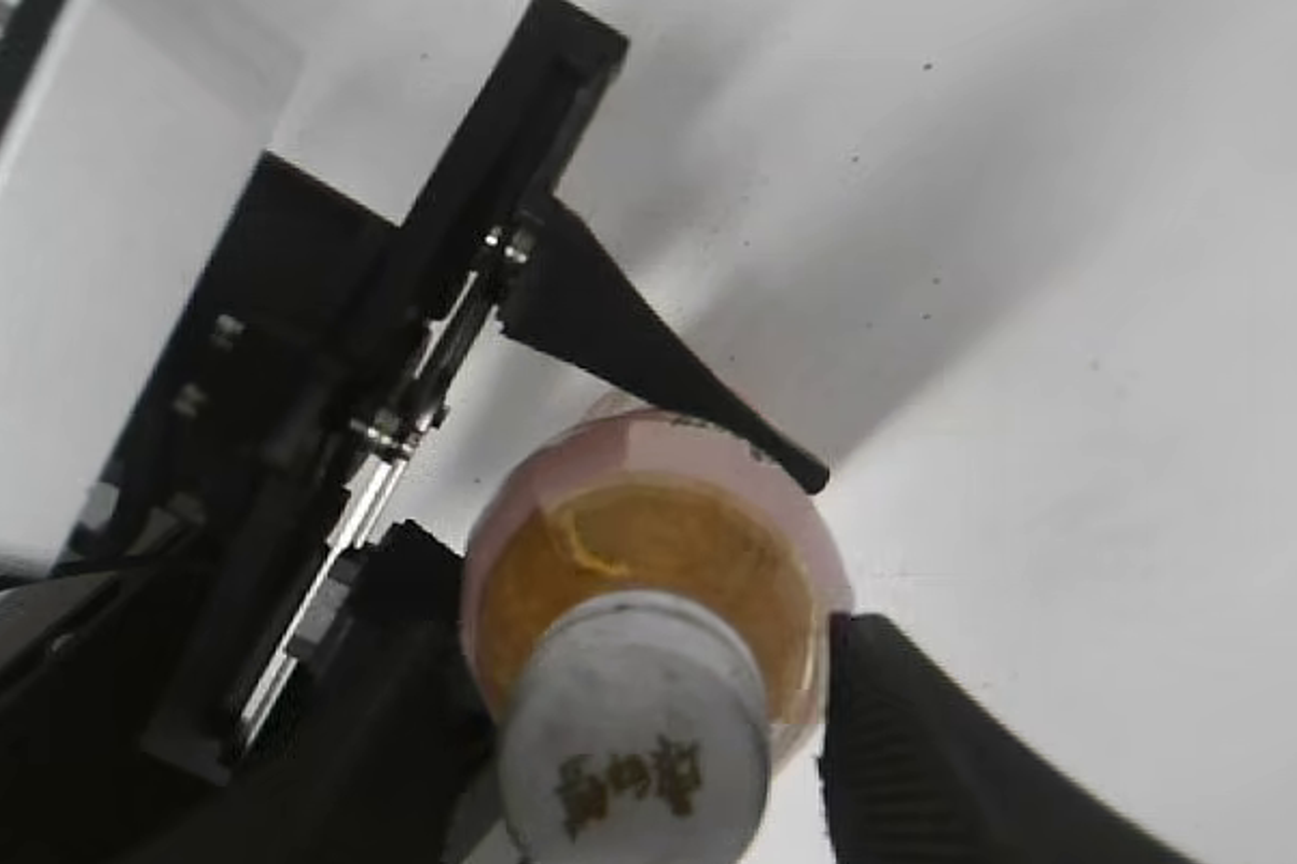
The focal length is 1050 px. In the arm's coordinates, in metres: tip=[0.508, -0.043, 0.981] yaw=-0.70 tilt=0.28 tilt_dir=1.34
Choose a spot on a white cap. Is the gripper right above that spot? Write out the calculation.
White cap: at (634, 744)
Where the gripper would land: (639, 699)
Error right in the image ~ 0.002 m
Error up in the image ~ 0.003 m
Image right, in the arm's axes = (cos(yaw), sin(yaw)) = (cos(-0.70), sin(-0.70)) = (0.765, -0.644)
Image up, in the arm's axes = (-sin(yaw), cos(yaw)) = (0.644, 0.765)
Move = error right * image right + error up * image up = 0.002 * (0.765, -0.644) + 0.003 * (0.644, 0.765) = (0.003, 0.001) m
Target = tip + move = (0.508, -0.043) + (0.003, 0.001) = (0.511, -0.042) m
Distance to move = sqrt(0.003**2 + 0.001**2) = 0.003 m
Lined up (within 0.02 m)? 0.003 < 0.02, so yes
